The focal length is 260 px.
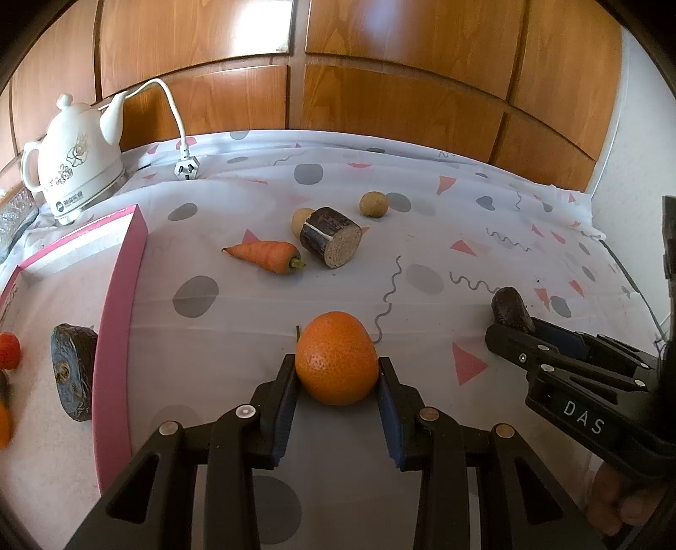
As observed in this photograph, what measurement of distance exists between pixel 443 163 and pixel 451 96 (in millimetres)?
127

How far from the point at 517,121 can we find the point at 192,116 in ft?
1.93

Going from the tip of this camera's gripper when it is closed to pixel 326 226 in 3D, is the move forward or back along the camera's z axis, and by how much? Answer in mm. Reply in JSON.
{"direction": "forward", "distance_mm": 26}

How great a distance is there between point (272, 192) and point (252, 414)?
0.21m

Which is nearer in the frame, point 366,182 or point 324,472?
point 324,472

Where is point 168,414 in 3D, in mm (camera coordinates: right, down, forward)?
(-76, 55, 91)

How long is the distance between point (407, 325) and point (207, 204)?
0.660 feet

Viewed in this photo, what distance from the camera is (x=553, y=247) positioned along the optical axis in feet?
0.84

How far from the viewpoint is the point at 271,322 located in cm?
13.6

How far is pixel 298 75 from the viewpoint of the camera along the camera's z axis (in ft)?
0.94

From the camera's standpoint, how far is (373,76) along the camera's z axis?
0.29 metres

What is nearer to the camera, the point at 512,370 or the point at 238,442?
the point at 238,442

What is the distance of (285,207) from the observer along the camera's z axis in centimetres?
21.8

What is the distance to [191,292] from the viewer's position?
0.14 m

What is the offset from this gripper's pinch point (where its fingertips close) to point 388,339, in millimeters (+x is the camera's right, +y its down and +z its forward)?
(29, -10, 8)

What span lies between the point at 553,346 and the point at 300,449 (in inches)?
5.22

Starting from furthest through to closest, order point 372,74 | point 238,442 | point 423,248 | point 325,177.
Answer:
1. point 372,74
2. point 325,177
3. point 423,248
4. point 238,442

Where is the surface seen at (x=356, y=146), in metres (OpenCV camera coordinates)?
(0.033, -0.235, 0.364)

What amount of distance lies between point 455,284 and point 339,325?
0.392 feet

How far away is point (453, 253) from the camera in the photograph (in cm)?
20.8

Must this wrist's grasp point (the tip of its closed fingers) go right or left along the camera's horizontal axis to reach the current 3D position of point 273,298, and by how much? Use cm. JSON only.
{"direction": "left", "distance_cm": 3.5}

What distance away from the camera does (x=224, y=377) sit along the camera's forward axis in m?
0.11

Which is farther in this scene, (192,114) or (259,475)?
(192,114)

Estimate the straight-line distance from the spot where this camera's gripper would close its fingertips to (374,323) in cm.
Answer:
3.3

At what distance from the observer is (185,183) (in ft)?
0.70

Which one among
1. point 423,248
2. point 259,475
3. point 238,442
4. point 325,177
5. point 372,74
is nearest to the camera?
point 238,442

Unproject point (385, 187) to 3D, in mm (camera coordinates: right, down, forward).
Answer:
(54, -116, 263)
